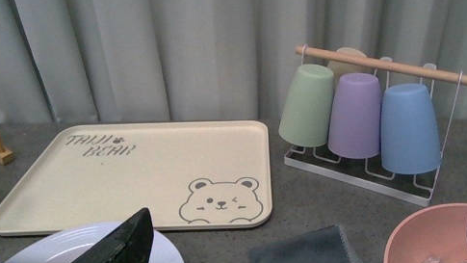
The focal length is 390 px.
1. How much is the width of the green cup near (305,118)?
My estimate is 7.1 cm.
2. Measure how far the pink bowl near (434,230) and the plate near (53,252) are from each other.
Best guess: 42.5 cm.
3. i need the depth for the green cup near (305,118)
Roughly 56.7 cm from the viewpoint.
4. How long would the green cup near (305,118) be if I held it up to a ruler?
Around 12.1 cm, longest side.
